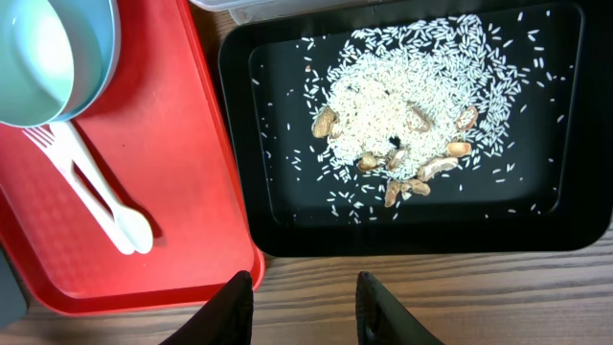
What distance along the pointing axis separates the jaws from the black tray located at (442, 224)? Answer in a sentence.
Moving straight along its axis, the tool tip reaches the level of the black tray after 0.159 meters.
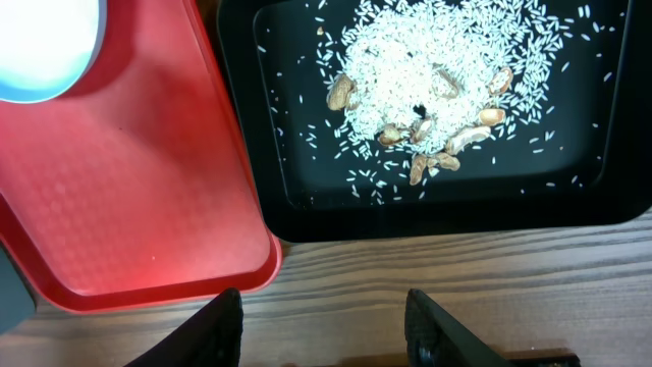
What distance along the pointing axis separates the jaws from the black tray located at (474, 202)? Answer in a sentence.
Moving straight along its axis, the tool tip reaches the level of the black tray after 0.164 meters.
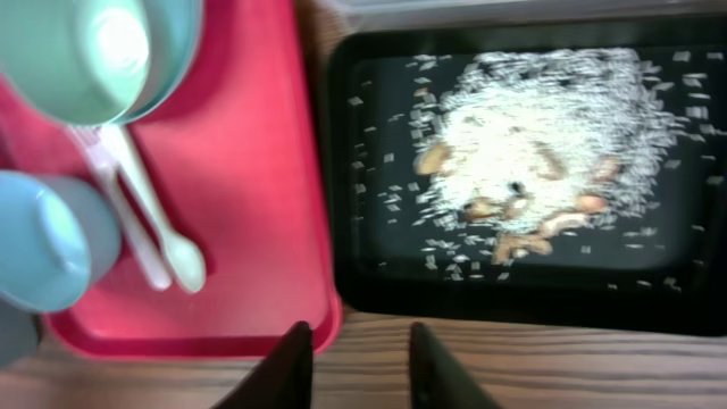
What distance along the pointing axis separates the jaws from the white plastic utensil located at (180, 250)? Answer in a sentence.
Moving straight along its axis, the tool tip reaches the level of the white plastic utensil located at (180, 250) after 0.192 meters.
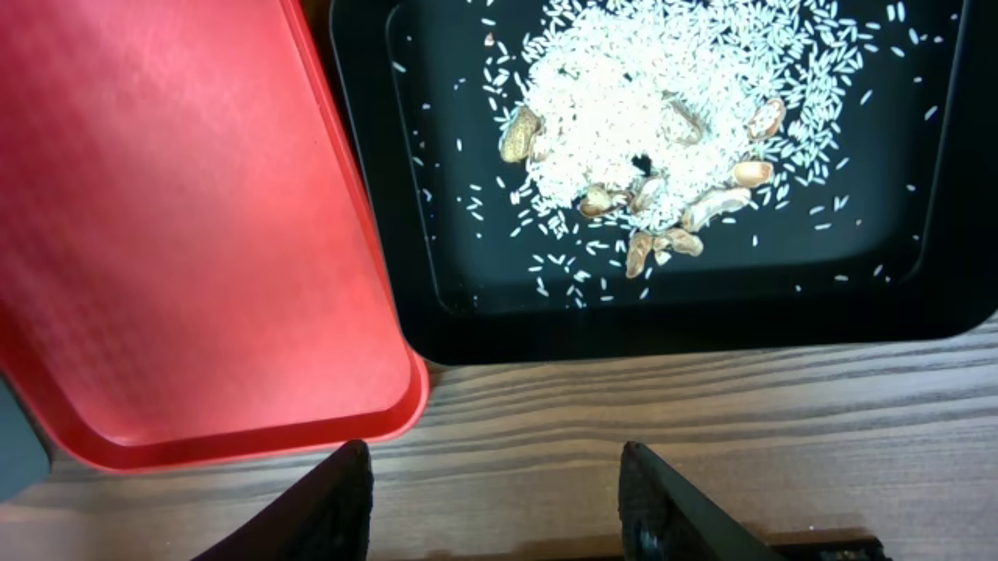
What distance along the pointing axis separates the jaws from the black tray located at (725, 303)? Answer in a sentence.
Moving straight along its axis, the tool tip reaches the level of the black tray after 0.164 meters.
